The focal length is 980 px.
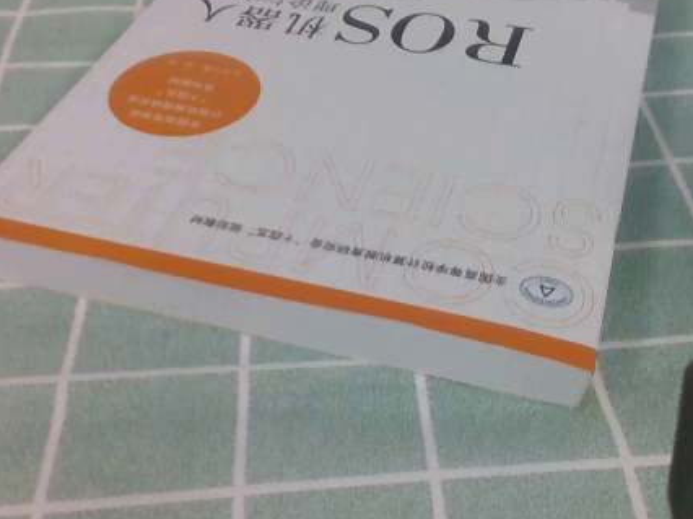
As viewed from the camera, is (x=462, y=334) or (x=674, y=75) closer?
(x=462, y=334)

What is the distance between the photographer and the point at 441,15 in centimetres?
36.8

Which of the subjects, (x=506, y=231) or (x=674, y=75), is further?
(x=674, y=75)

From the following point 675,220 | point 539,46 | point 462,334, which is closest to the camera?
point 462,334

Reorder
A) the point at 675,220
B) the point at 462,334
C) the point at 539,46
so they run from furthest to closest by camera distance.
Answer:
the point at 539,46, the point at 675,220, the point at 462,334

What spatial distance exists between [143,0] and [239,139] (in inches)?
4.80

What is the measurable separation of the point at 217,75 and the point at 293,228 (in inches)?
3.28

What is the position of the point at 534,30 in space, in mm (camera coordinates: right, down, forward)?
(70, -85, 361)

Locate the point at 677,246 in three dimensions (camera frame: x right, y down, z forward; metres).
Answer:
(0.102, -0.004, 0.303)

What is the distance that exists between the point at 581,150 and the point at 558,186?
20 millimetres

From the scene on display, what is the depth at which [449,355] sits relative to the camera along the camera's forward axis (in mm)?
265

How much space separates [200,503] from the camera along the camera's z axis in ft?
0.812

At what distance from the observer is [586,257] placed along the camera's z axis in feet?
0.913

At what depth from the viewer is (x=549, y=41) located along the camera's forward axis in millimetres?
355

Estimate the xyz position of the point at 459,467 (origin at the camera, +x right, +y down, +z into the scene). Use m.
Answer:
(0.029, 0.053, 0.252)

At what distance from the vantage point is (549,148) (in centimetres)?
31.3

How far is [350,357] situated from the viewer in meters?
0.277

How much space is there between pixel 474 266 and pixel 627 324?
0.158 ft

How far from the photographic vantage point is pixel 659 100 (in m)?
0.355

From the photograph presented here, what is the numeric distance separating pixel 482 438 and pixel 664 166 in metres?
0.128

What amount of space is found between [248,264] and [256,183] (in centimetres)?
3.5

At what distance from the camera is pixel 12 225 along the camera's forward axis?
11.50 inches

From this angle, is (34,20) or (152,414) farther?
(34,20)
